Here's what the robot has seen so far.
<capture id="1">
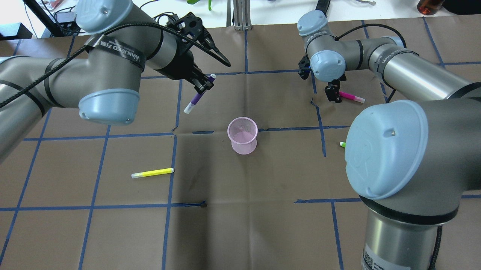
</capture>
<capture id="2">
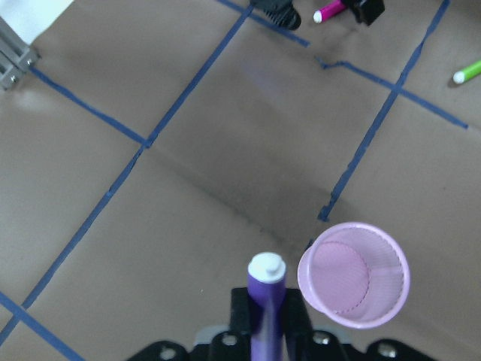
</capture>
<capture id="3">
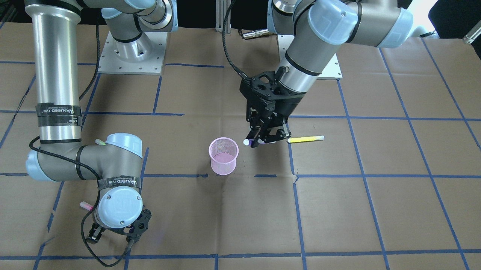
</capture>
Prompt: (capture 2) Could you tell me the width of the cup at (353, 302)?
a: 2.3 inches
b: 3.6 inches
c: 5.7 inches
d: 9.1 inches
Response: b

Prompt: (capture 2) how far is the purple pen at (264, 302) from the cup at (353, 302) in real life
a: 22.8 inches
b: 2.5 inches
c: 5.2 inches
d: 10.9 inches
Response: d

